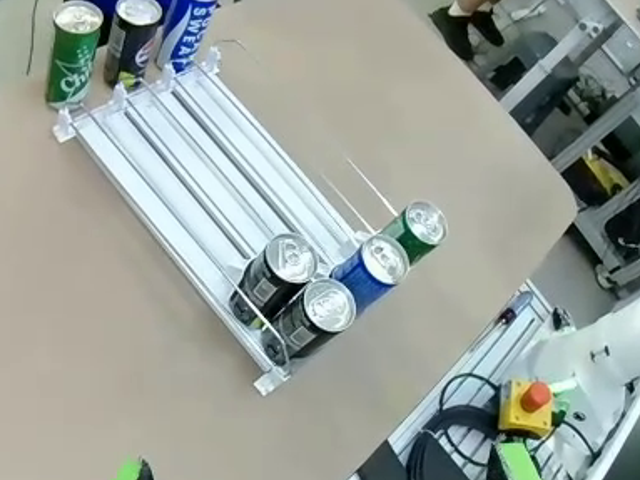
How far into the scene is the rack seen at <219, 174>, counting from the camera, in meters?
approximately 0.71 meters
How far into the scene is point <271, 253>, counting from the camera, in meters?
approximately 0.54 meters
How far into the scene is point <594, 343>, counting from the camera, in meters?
approximately 0.87 meters
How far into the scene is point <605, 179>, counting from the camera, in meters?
approximately 2.41 meters
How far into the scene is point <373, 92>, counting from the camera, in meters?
approximately 0.91 meters
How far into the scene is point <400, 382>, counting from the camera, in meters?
approximately 0.69 meters
